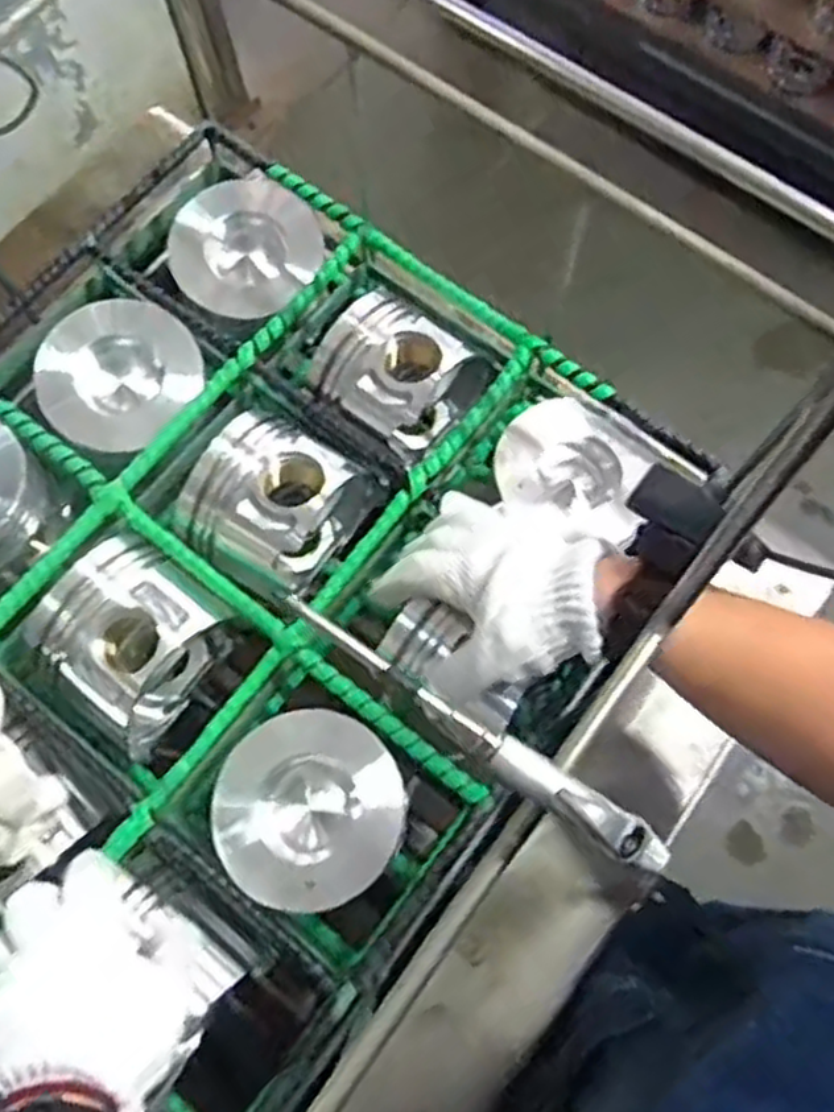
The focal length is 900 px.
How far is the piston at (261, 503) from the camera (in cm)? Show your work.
Endpoints: (203, 450), (341, 548)
Physical size ≈ 11.6 cm
Size in the image = √((341 − 203)² + (548 − 450)²) = 169 px
Depth = focal length × physical size ÷ size in the image = 900 × 11.6 ÷ 169 = 61.8 cm
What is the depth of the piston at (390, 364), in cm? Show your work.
Endpoints: (336, 318), (461, 416)
Physical size ≈ 11.4 cm
Size in the image = √((461 − 336)² + (416 − 318)²) = 159 px
Depth = focal length × physical size ÷ size in the image = 900 × 11.4 ÷ 159 = 64.5 cm
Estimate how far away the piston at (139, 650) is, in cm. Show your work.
Endpoints: (38, 602), (195, 737)
Physical size ≈ 13.4 cm
Size in the image = √((195 − 38)² + (737 − 602)²) = 207 px
Depth = focal length × physical size ÷ size in the image = 900 × 13.4 ÷ 207 = 58.3 cm
